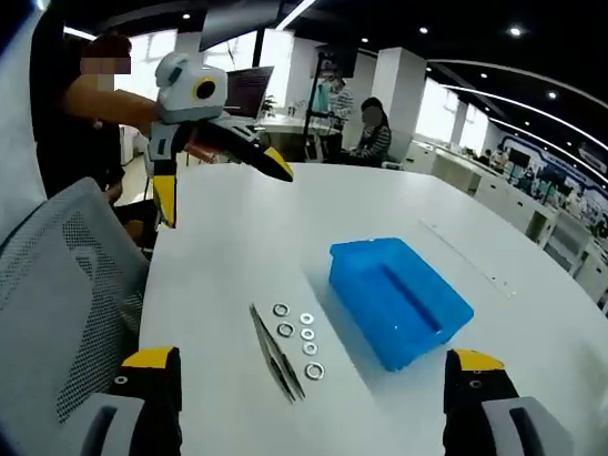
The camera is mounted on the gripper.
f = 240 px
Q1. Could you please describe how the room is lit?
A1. The room is lit by bright windows and ceiling lights set against a dark ceiling.

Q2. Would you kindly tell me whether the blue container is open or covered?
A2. The blue container is open at the top, with no lid on it.

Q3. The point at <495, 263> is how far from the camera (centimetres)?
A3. 41.4 centimetres

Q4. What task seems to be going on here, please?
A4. Picking up small metal rings, likely with tweezers

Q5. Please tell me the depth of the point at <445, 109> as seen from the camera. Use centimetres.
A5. 441.8 centimetres

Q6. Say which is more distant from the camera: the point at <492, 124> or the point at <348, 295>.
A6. the point at <492, 124>

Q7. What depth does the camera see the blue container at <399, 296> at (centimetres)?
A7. 29.5 centimetres

